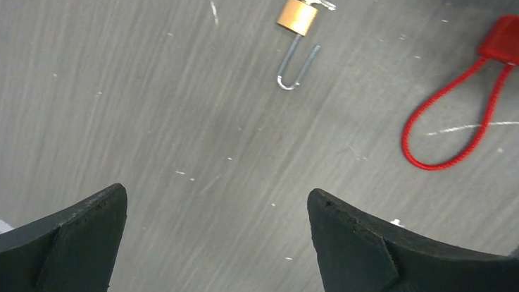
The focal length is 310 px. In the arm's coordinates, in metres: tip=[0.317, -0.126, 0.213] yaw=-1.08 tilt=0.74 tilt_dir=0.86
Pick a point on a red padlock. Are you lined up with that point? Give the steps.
Red padlock: pixel (499, 49)
Spot straight below the gripper: (273, 141)
Offset right in the picture ≈ 0.182 m
Offset up in the picture ≈ 0.086 m
Picture right, in the arm's axes = (cos(yaw), sin(yaw)) = (cos(-1.08), sin(-1.08)) = (0.471, -0.882)
Picture up, in the arm's axes = (-sin(yaw), cos(yaw)) = (0.882, 0.471)
Move = offset right × picture right + offset up × picture up = 0.182 × (0.471, -0.882) + 0.086 × (0.882, 0.471) = (0.162, -0.120) m
Goal = tip + move = (0.317, -0.126) + (0.162, -0.120) = (0.479, -0.246) m
Distance to move = √(0.162² + (-0.120)²) = 0.202 m
Lined up (within 0.02 m)? 0.202 ≥ 0.02, so no
